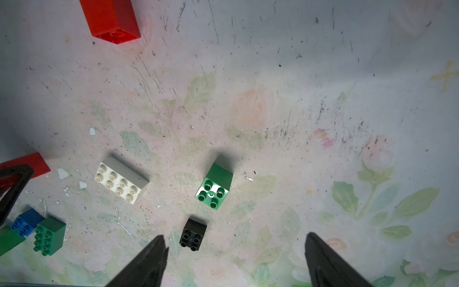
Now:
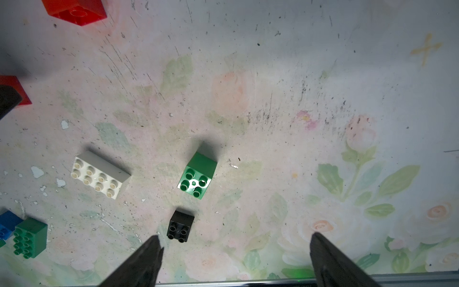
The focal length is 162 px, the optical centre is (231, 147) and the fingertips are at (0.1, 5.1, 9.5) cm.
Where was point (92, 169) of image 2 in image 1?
[115, 175]
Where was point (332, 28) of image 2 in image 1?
[352, 52]
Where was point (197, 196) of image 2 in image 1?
[213, 207]
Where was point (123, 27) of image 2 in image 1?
[154, 46]
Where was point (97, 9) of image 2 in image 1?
[133, 30]
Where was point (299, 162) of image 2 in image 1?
[314, 179]
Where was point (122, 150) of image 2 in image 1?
[143, 157]
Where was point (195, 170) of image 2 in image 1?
[214, 181]
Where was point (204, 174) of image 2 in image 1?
[222, 186]
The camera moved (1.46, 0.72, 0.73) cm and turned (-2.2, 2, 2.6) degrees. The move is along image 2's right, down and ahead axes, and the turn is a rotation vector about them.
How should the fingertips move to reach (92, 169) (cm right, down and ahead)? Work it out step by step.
Match in image 1: (115, 175)
Lens distortion: small
Without the rotation = (115, 175) rotated by (2.2, -2, -2.6) degrees = (108, 175)
Parallax in x = 108 − 92 = 16 px
Pixels from centre = 108 − 231 = -123 px
Depth = (focal length × move right − pixels from centre × move ahead) / parallax = (162 × 1.46 − (-123) × 0.73) / 16 = (236.52 − (-89.79)) / 16 = 326.31 / 16 = 20.4 cm
Right of the camera ≈ -17.6 cm
Down from the camera ≈ 2.5 cm
Offset = (right, down, depth) − fingertips = (-17.6, 2.5, 20.4) − (0.1, 5.1, 9.5) = (-17.7, -2.6, 10.9) cm
If I closed now, would that point be between the fingertips? no
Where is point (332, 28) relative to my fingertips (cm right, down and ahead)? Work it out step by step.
Match in image 1: (352, 52)
Lens distortion: small
Without the rotation = (352, 52) rotated by (2.2, -2, -2.6) degrees = (342, 41)
Parallax in y = 41 − 28 = 13 px
Pixels from centre = 41 − 147 = -106 px
Depth = (focal length × move down − pixels from centre × move ahead) / parallax = (162 × 0.72 − (-106) × 0.73) / 13 = (116.64 − (-77.38)) / 13 = 194.02 / 13 = 14.9 cm
Right of the camera ≈ 9.3 cm
Down from the camera ≈ -10.3 cm
Offset = (right, down, depth) − fingertips = (9.3, -10.3, 14.9) − (0.1, 5.1, 9.5) = (9.2, -15.4, 5.4) cm
If I closed now, would that point be between the fingertips? no
